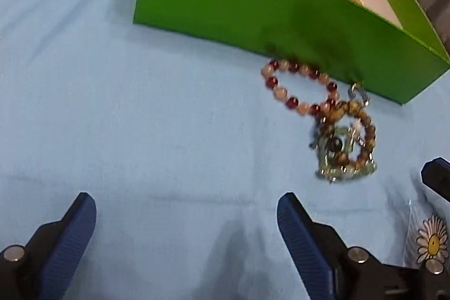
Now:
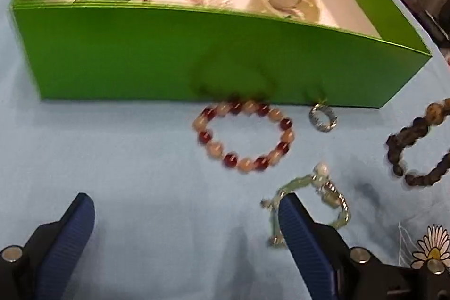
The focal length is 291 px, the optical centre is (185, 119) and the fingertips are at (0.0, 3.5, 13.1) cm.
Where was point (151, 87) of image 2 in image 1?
[233, 31]
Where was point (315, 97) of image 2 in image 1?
[354, 79]
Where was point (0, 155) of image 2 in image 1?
[90, 56]
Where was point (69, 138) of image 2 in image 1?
[157, 56]
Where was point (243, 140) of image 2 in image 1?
[300, 91]
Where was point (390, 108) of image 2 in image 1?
[410, 109]
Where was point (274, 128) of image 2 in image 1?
[323, 89]
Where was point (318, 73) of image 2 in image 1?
[359, 59]
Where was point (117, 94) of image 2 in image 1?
[203, 31]
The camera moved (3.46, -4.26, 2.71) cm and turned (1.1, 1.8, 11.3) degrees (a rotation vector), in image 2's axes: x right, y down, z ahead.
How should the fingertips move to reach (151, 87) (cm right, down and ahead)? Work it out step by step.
Match in image 1: (233, 31)
Lens distortion: too large to triangulate
Estimated depth ≈ 16.5 cm
Right of the camera = (x - centre x) · depth / focal length = (151 - 185) · 16.5 / 291 = -1.9 cm
Down from the camera = (y - centre y) · depth / focal length = (87 - 119) · 16.5 / 291 = -1.8 cm
From the fingertips = (right, down, depth) - fingertips = (-1.9, -1.8, 16.5) - (0.0, 3.5, 13.1) = (-1.9, -5.3, 3.4) cm
Between the fingers? no
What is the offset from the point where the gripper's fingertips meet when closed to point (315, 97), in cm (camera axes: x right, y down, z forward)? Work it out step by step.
Match in image 1: (354, 79)
Lens distortion: too large to triangulate
Estimated depth ≈ 19.2 cm
Right of the camera ≈ 9.3 cm
Down from the camera ≈ -1.6 cm
From the fingertips = (right, down, depth) - fingertips = (9.3, -1.6, 19.2) - (0.0, 3.5, 13.1) = (9.3, -5.1, 6.1) cm
Between the fingers? no
